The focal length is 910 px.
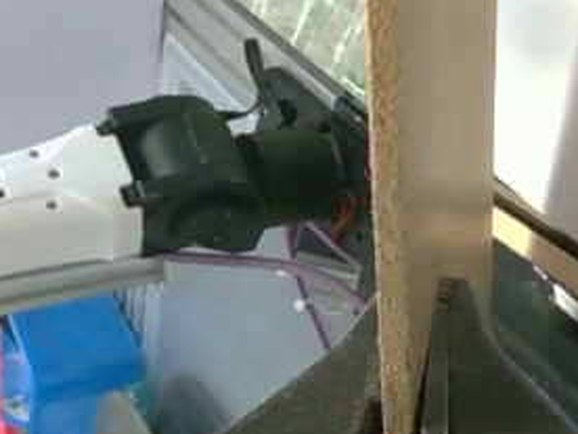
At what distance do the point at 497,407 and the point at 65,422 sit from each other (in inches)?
38.61

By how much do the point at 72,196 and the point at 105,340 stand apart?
21.15 inches

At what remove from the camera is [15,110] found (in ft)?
2.699

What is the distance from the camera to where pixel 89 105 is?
85.2 cm

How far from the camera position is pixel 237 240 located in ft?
1.823

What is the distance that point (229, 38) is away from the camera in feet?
2.399

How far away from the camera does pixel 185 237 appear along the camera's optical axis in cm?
53.6

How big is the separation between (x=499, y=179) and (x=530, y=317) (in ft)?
0.247

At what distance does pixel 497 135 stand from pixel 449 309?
0.367 meters

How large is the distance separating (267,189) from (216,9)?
0.241m

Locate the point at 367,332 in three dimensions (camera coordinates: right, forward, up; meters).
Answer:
(0.010, 0.113, -0.014)

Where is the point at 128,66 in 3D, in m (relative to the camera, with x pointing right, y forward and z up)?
(-0.139, 0.849, 0.136)

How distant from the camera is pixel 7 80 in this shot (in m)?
0.808

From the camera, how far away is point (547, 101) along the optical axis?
1.429 ft

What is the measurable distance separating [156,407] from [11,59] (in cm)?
40.1

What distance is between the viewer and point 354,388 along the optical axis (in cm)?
9.4

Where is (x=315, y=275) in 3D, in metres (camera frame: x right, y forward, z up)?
(0.020, 0.634, -0.040)

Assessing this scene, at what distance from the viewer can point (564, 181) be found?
0.435m
